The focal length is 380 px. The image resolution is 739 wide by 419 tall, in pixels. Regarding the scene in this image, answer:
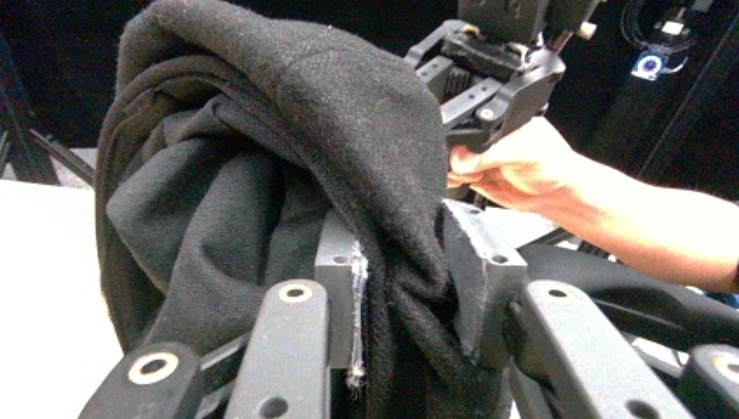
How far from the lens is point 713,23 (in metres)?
1.03

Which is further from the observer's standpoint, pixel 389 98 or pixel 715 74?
pixel 715 74

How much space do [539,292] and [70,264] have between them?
0.45 metres

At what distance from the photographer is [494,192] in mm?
301

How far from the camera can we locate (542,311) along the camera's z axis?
7.0 centimetres

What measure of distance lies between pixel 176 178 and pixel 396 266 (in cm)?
7.1

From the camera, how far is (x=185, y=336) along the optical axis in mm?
89

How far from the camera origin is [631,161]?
1.29m

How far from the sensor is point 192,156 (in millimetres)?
116

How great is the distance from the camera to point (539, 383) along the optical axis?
7.1 cm

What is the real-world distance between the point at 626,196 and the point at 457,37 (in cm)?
21.4

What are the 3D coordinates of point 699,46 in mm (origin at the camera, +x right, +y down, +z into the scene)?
(935, -463, 1065)

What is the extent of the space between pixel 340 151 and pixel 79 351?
13.62 inches

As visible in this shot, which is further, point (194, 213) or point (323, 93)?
point (194, 213)

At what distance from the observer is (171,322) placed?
0.299ft

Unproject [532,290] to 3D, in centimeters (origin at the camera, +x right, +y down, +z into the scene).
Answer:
(3.2, 1.6, 7.5)

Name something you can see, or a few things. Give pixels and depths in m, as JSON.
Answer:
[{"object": "cloth", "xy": [262, 175], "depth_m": 0.121}]

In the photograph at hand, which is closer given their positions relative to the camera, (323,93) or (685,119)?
(323,93)
